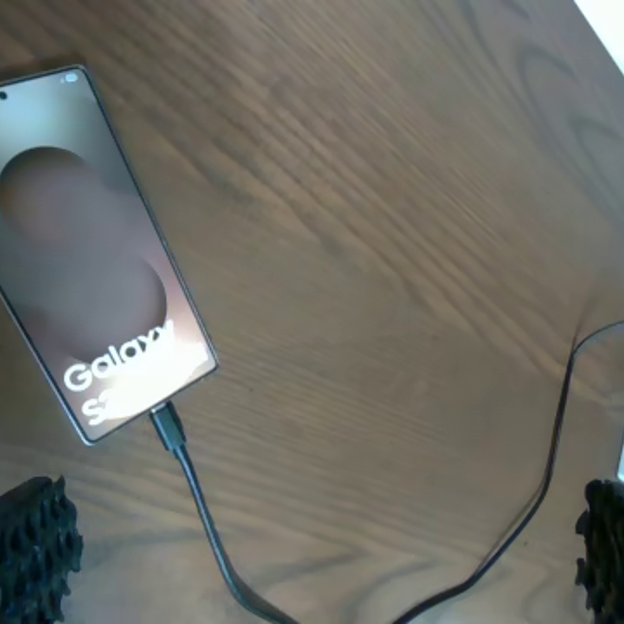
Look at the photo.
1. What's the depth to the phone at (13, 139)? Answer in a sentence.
Seen from the camera, the phone lies at a depth of 23.8 centimetres.
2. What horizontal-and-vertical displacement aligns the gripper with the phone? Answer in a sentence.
To center the phone on the tool axis, the gripper moves 13.9 centimetres to the left and 3.4 centimetres up.
